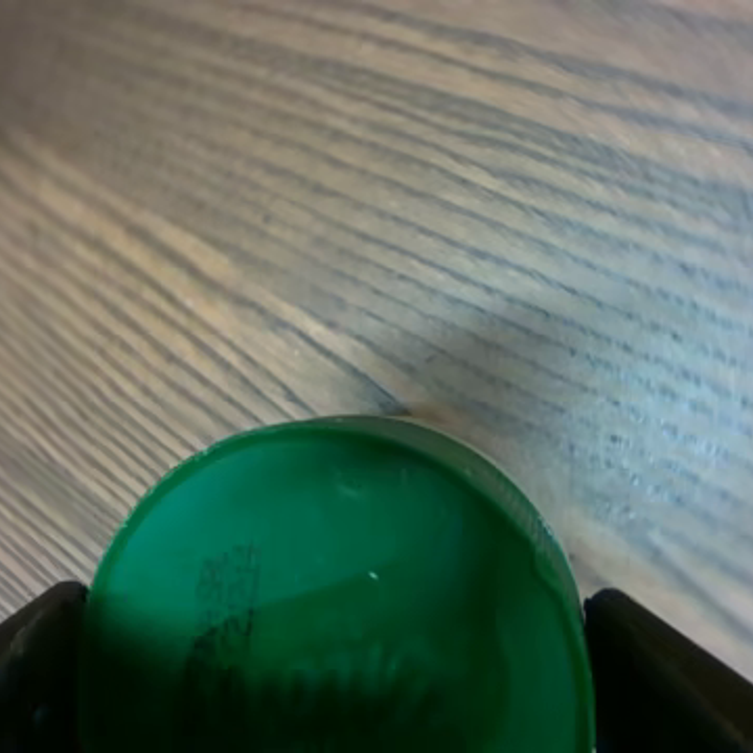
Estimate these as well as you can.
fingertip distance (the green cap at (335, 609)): 1in.
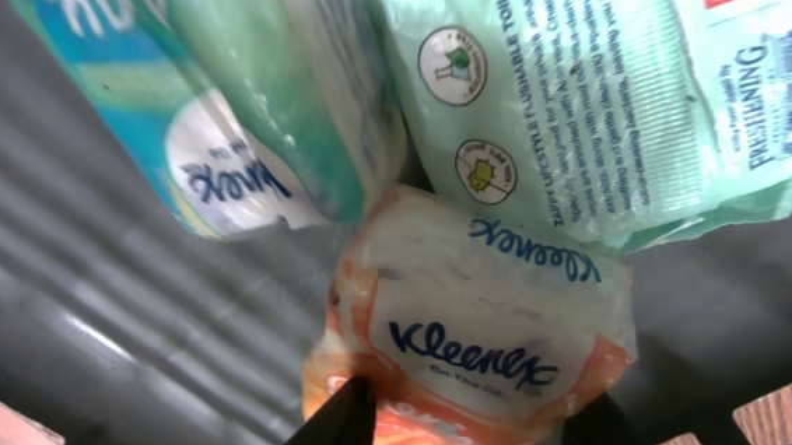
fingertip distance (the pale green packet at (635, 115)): 3in.
